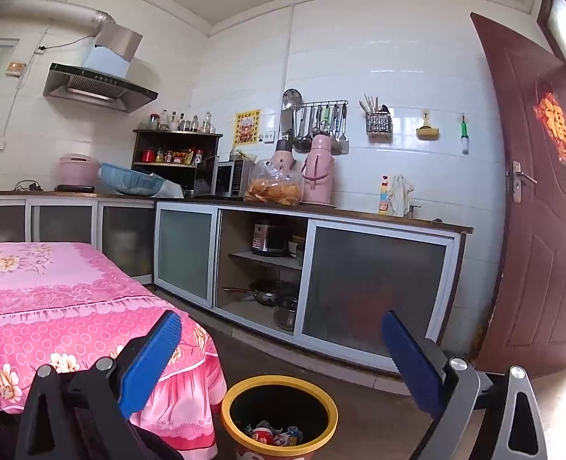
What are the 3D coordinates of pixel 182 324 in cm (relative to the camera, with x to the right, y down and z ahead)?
(-16.2, 15.2, 35.6)

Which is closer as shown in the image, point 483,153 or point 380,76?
point 483,153

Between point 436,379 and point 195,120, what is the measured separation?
2.438 meters

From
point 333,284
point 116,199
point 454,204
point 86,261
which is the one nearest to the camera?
point 86,261

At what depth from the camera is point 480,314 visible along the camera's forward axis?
41.97 inches

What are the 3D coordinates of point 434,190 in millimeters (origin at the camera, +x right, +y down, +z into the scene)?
(891, -239, 1246)

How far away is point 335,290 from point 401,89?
4.450 feet

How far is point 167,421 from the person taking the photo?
0.939 feet

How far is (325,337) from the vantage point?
39.78 inches

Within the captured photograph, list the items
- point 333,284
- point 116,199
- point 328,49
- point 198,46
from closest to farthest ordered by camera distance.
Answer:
point 333,284, point 116,199, point 328,49, point 198,46

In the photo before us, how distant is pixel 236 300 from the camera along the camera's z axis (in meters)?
1.470

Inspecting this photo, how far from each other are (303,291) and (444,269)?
59.8 cm

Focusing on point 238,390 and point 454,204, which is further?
point 454,204

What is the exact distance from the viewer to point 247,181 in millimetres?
1540

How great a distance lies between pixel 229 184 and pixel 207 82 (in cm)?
147.0

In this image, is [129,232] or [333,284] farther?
[129,232]

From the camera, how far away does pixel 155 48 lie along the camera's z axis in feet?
5.726

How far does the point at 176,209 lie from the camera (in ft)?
4.788

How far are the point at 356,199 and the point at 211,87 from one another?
1.871m

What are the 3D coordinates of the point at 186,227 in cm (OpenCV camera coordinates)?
(-58.5, -1.8, 141.9)

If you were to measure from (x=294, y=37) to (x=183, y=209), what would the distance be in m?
1.752

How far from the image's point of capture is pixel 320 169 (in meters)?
1.298

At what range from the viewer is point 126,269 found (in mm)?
1452
